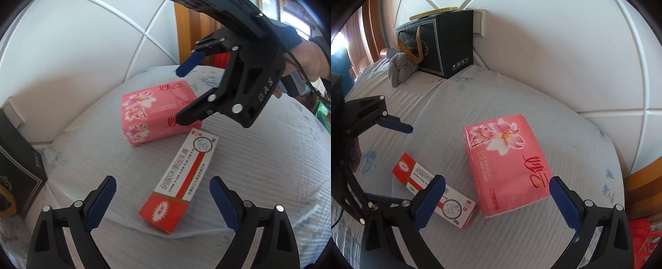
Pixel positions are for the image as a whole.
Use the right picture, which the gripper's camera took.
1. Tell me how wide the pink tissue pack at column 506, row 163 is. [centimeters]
8.5cm
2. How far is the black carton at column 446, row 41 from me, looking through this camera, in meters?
0.207m or so.
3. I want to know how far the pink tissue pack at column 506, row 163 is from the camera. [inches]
It's about 5.3in away.
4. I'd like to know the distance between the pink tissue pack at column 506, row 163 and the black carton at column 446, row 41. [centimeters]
About 28.8cm apart.
